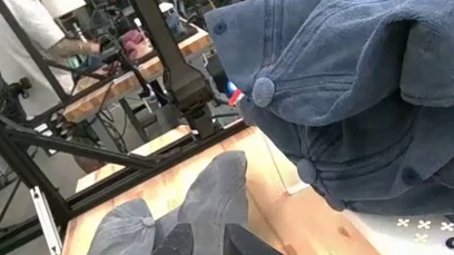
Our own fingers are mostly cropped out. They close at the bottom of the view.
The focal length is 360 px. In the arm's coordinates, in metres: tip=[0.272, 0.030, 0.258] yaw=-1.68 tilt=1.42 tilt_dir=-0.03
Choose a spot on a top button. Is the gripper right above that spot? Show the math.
Top button: at (263, 90)
Going straight down, the gripper lands: below the image
Gap right in the image ≈ 0.039 m
Gap up in the image ≈ 0.124 m
Image right, in the arm's axes = (cos(yaw), sin(yaw)) = (cos(-1.68), sin(-1.68)) = (-0.109, -0.994)
Image up, in the arm's axes = (-sin(yaw), cos(yaw)) = (0.994, -0.109)
Move = gap right * image right + gap up * image up = 0.039 * (-0.109, -0.994) + 0.124 * (0.994, -0.109) = (0.119, -0.052) m
New position = tip + move = (0.272, 0.030) + (0.119, -0.052) = (0.391, -0.022) m
Length of the move = sqrt(0.119^2 + (-0.052)^2) = 0.130 m
Lined up (within 0.02 m)? 0.130 >= 0.02, so no
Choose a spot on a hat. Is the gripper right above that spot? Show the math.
Hat: at (213, 207)
Going straight down, the gripper lands: below the image
Gap right in the image ≈ -0.064 m
Gap up in the image ≈ 0.293 m
Image right, in the arm's axes = (cos(yaw), sin(yaw)) = (cos(-1.68), sin(-1.68)) = (-0.109, -0.994)
Image up, in the arm's axes = (-sin(yaw), cos(yaw)) = (0.994, -0.109)
Move = gap right * image right + gap up * image up = -0.064 * (-0.109, -0.994) + 0.293 * (0.994, -0.109) = (0.298, 0.032) m
New position = tip + move = (0.272, 0.030) + (0.298, 0.032) = (0.570, 0.062) m
Length of the move = sqrt(0.298^2 + 0.032^2) = 0.300 m
Lined up (within 0.02 m)? 0.300 >= 0.02, so no
